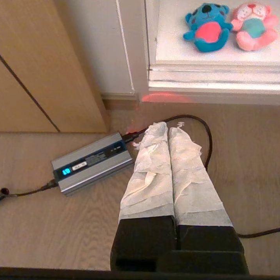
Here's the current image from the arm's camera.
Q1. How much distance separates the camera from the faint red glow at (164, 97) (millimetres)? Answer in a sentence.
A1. Seen from the camera, the faint red glow at (164, 97) lies at a depth of 858 mm.

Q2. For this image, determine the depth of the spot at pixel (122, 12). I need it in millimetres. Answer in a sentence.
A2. Relative to the camera, the spot at pixel (122, 12) sits at a depth of 567 mm.

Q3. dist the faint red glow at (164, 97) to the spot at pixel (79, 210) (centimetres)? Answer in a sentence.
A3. Going straight from the faint red glow at (164, 97) to the spot at pixel (79, 210) covers 45.1 cm.

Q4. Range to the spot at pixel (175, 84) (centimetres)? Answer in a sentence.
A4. The estimated depth of the spot at pixel (175, 84) from the camera is 82.0 cm.

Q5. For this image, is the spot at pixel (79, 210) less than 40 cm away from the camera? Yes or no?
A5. No.

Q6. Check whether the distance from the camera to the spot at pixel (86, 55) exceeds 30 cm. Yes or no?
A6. Yes.

